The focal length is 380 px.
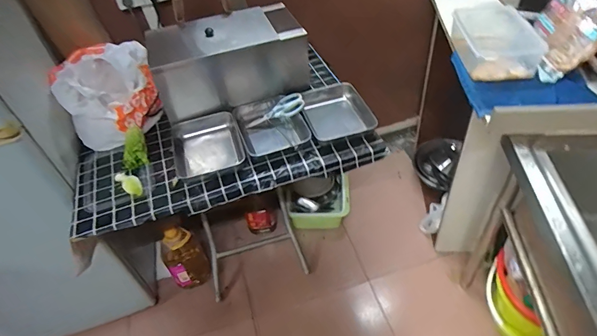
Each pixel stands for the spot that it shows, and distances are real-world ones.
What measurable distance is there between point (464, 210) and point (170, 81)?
1129mm

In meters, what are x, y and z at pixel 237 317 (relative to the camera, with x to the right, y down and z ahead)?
(-0.256, 0.624, 1.602)

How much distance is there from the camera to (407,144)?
216.8 centimetres

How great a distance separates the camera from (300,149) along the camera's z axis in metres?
1.120

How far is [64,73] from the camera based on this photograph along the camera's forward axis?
4.167ft

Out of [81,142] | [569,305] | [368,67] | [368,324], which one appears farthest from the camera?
[368,67]

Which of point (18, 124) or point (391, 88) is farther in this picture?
point (391, 88)

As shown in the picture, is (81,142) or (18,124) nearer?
(18,124)

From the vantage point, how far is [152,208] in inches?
41.39

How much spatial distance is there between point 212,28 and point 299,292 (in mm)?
1092

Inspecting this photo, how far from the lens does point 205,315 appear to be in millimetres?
1595

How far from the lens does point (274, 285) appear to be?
1.641 m

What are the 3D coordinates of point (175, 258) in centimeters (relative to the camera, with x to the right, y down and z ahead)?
(-48.2, 35.4, 150.3)

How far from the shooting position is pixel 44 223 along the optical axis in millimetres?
1232

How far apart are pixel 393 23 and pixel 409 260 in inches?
40.06

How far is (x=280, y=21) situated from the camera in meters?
1.356

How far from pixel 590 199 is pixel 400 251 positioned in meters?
0.896

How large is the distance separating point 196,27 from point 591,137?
45.11 inches

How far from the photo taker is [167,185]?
3.651 feet

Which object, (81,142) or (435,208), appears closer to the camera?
(81,142)

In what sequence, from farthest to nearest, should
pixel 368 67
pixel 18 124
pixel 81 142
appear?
pixel 368 67, pixel 81 142, pixel 18 124

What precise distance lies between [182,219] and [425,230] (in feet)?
3.577

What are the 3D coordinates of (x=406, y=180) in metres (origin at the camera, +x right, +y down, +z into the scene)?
(0.541, 0.060, 1.912)
